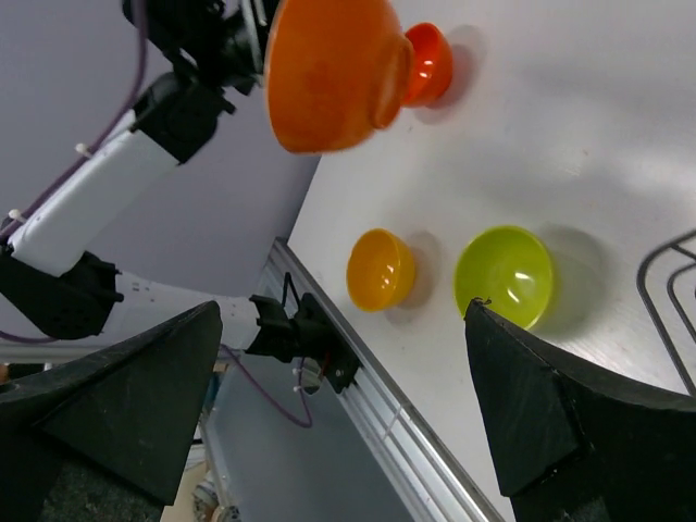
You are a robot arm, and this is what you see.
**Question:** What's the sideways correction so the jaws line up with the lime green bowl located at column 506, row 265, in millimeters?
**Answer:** right 160 mm

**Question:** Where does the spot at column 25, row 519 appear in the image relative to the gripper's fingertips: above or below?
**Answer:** below

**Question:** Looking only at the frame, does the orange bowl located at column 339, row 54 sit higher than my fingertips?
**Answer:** yep

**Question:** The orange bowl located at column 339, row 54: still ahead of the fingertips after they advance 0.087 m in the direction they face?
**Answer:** yep

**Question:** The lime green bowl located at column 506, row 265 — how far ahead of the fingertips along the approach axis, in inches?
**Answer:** 7.9 in

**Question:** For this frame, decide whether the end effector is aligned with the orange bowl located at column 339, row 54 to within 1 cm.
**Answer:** nope

